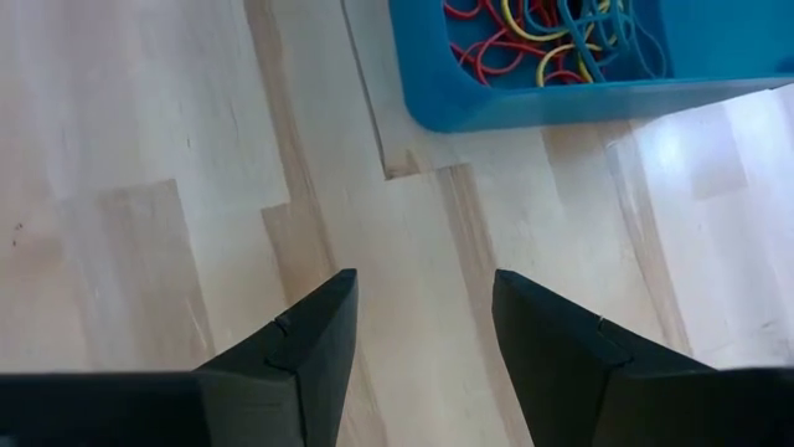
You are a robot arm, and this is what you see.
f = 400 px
lateral move to align with the teal-blue bin seen at (x=726, y=37) (centimeters; positive means right) = 17
gripper approach offset of the teal-blue bin seen at (x=726, y=37) (centimeters) = 15
the teal-blue bin seen at (x=726, y=37) vertical displacement from TCP boresight, wrist camera (centimeters; positive means up) = 7
